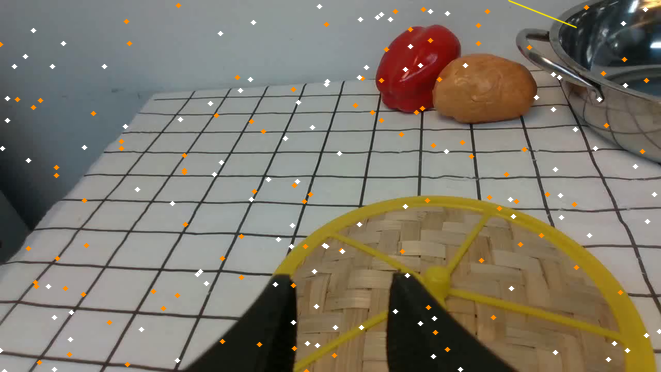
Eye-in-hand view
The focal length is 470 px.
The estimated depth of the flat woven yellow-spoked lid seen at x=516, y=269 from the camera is 27 cm.
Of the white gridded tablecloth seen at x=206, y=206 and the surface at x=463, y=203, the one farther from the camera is the white gridded tablecloth seen at x=206, y=206.
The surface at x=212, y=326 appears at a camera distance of 31 cm.
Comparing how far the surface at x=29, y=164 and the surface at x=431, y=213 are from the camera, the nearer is the surface at x=431, y=213.
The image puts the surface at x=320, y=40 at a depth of 56 cm.
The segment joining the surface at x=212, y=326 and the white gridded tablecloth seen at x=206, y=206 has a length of 14 cm.
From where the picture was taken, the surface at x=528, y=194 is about 37 cm away.
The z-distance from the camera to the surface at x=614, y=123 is 38 cm.
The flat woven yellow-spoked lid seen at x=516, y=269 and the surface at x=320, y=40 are 38 cm apart.
